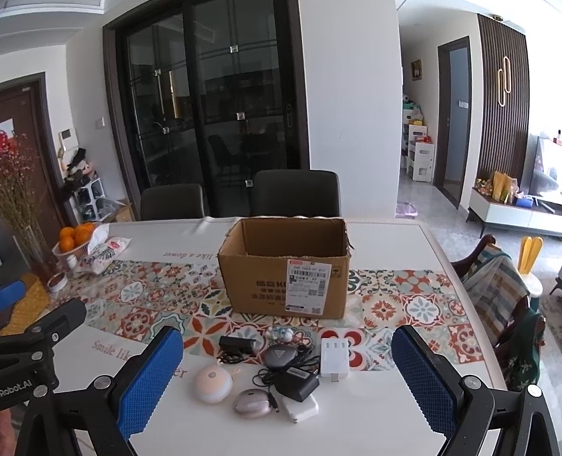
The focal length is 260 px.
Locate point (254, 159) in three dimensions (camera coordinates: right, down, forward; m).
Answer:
(-0.195, -0.504, 1.822)

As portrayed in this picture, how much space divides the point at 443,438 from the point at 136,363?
428mm

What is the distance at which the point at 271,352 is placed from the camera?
40.1 centimetres

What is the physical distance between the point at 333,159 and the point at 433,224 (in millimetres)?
1448

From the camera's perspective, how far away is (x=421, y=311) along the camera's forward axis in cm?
47.4

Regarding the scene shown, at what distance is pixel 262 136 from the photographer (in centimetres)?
173.7

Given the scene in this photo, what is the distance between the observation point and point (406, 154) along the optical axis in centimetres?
375.3

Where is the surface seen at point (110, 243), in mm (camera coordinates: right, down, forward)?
(-612, 40, 777)

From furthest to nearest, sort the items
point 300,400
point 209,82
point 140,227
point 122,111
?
point 122,111 → point 209,82 → point 140,227 → point 300,400

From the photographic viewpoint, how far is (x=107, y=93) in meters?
1.58

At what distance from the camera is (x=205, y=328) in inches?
19.50

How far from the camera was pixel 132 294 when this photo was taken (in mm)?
609

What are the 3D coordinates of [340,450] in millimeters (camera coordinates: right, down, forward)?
(84, 312, 254)

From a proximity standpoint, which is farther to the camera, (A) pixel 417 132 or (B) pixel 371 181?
(A) pixel 417 132

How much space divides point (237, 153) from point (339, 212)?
1.08 metres

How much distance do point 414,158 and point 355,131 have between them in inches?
97.03

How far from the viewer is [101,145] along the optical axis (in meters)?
1.81

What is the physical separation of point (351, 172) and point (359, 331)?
4.438 ft

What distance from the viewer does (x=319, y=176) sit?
1.04 metres

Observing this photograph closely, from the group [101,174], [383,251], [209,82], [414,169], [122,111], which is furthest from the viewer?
[414,169]

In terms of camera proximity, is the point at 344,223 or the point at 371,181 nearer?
the point at 344,223

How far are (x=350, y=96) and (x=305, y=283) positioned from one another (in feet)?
4.54

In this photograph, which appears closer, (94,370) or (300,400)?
(300,400)
